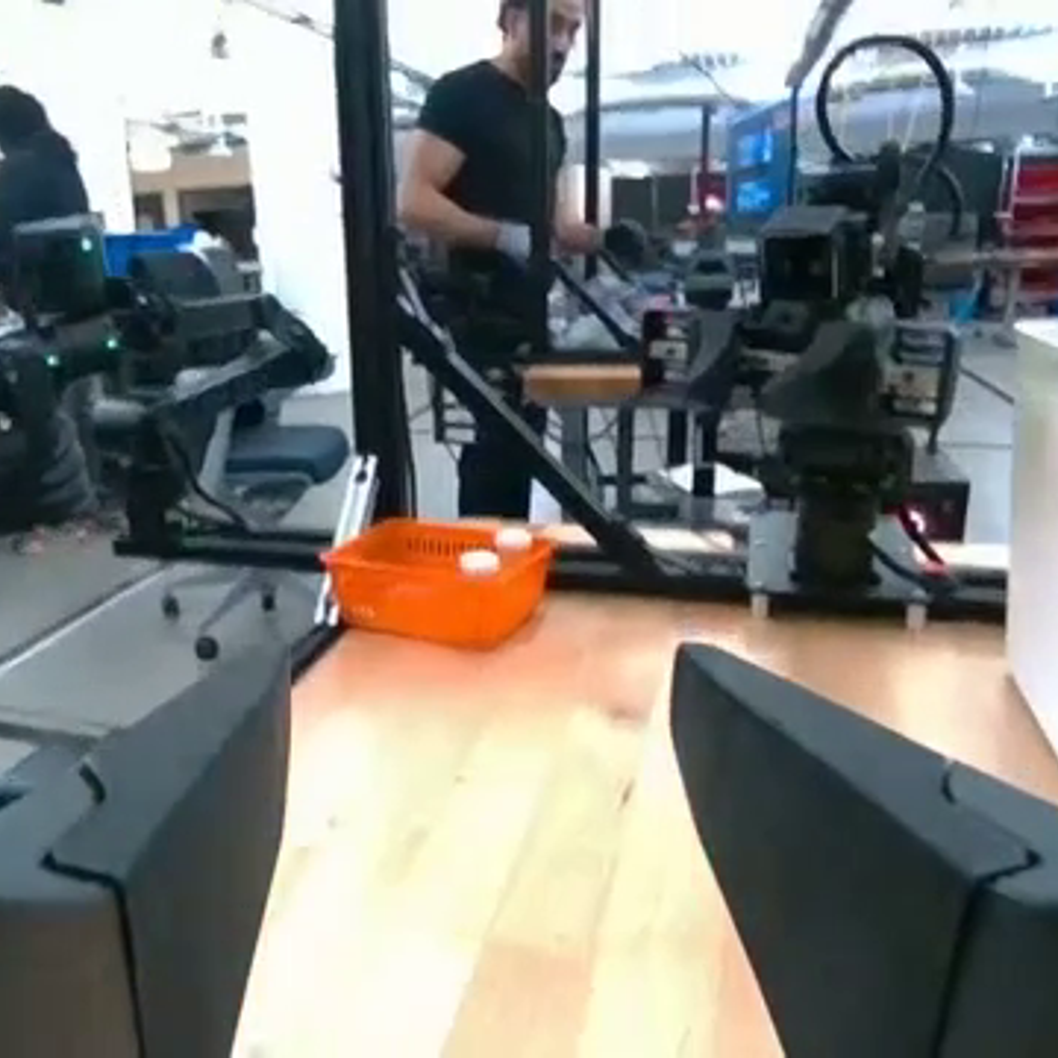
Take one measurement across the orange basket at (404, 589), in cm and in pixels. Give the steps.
Physical span ≈ 16.0 cm
Opposite edges: (324, 559), (538, 598)
Span in the image = √((538 − 324)² + (598 − 559)²) = 218 px
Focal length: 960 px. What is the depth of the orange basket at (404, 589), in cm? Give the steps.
Depth = focal length × physical span / span in the image = 960 × 16.0 / 218 = 70.5 cm
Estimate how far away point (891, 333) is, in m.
0.548
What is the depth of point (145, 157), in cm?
491.6
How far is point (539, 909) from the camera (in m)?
0.402
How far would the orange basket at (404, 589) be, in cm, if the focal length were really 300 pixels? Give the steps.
Depth = focal length × physical span / span in the image = 300 × 16.0 / 218 = 22.0 cm
